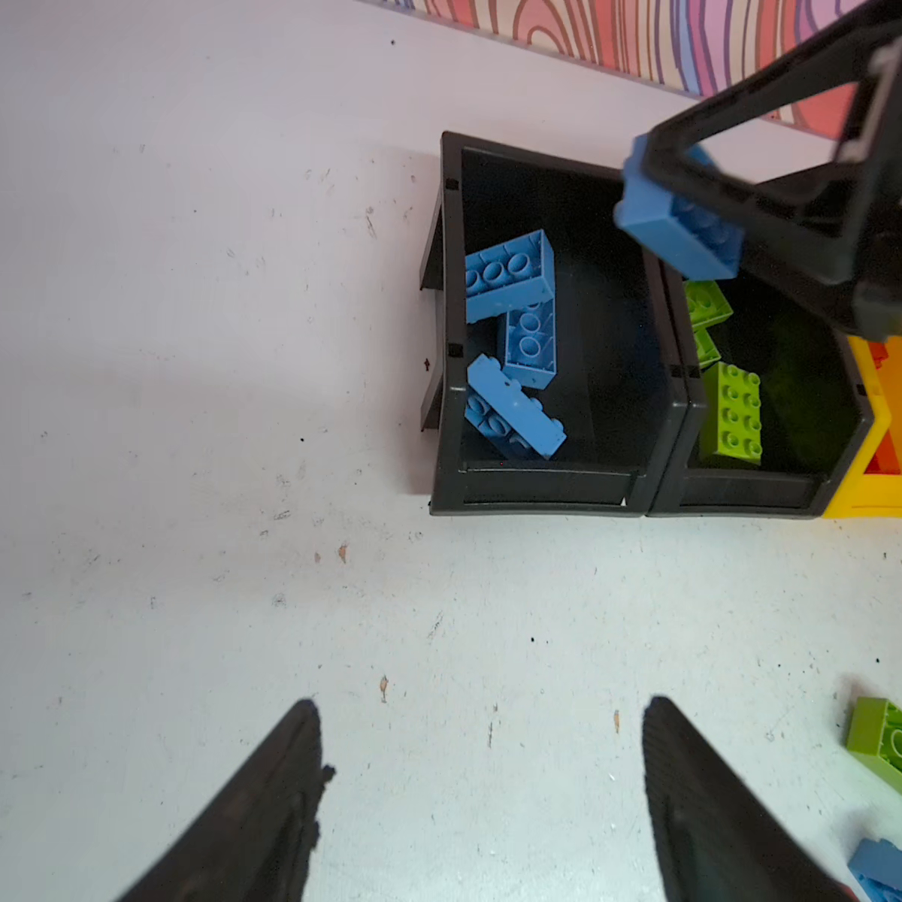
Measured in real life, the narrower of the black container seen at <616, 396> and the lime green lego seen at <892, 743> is the lime green lego.
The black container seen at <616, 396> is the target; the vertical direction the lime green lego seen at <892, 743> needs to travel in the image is up.
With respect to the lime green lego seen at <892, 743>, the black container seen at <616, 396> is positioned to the left in the frame.
